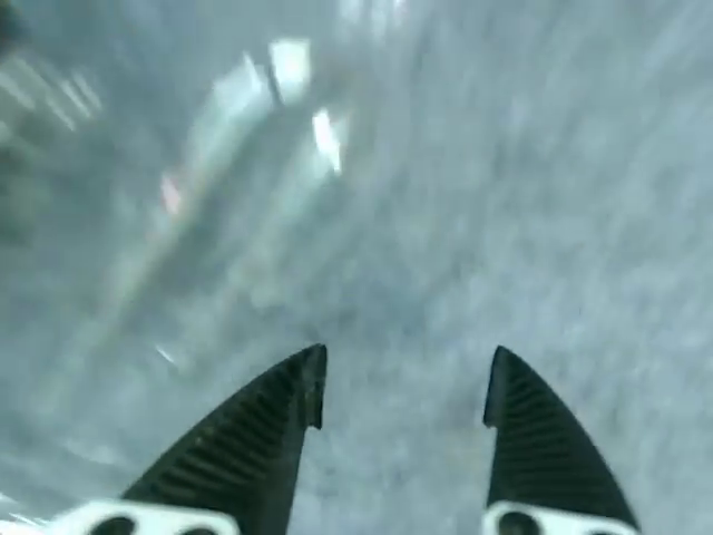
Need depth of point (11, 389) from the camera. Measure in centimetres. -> About 14.5 cm.
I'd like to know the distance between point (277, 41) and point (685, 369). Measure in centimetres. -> About 13.1 cm.
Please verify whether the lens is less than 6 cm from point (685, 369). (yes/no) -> No.
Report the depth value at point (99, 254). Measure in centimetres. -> About 12.6 cm.
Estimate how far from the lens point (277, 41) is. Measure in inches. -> About 4.1 in.
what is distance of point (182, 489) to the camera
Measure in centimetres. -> About 8.1 cm.
